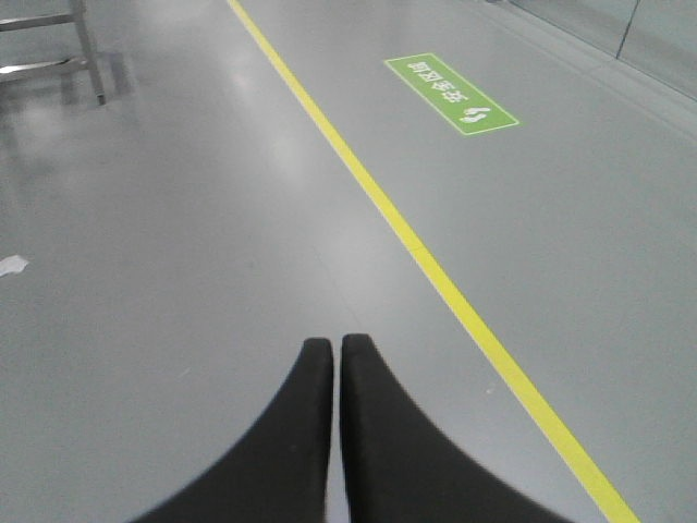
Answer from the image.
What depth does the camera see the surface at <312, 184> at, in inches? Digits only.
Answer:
72.9
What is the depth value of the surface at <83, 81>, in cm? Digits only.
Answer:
243.8
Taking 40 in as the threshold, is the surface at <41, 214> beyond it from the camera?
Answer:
Yes
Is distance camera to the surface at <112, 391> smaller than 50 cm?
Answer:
No
